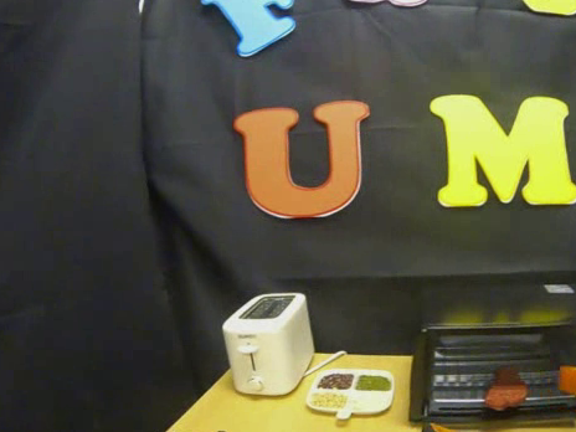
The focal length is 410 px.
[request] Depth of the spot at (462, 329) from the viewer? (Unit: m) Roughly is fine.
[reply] Measured from the camera, the spot at (462, 329) is 0.47 meters away.
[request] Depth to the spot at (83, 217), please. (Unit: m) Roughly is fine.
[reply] The depth of the spot at (83, 217) is 0.79 meters.
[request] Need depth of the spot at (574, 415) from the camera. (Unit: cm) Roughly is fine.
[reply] From where the picture was taken, the spot at (574, 415) is about 41 centimeters away.
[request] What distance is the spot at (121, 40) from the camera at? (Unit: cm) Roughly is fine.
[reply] The range from the camera to the spot at (121, 40) is 85 centimeters.
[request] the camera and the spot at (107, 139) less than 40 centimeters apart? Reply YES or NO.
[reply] NO
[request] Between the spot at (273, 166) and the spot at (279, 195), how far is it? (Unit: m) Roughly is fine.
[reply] The spot at (279, 195) and the spot at (273, 166) are 0.08 meters apart.
